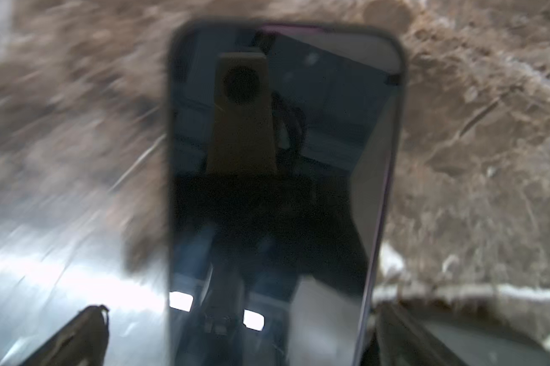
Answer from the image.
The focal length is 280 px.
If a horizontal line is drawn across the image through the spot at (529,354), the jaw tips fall above it.
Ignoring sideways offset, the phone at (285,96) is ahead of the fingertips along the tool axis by 0.024 m.
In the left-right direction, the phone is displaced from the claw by 0.015 m right.
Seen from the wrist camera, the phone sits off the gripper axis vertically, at 0.064 m up.
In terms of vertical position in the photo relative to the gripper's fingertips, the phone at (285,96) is further up.
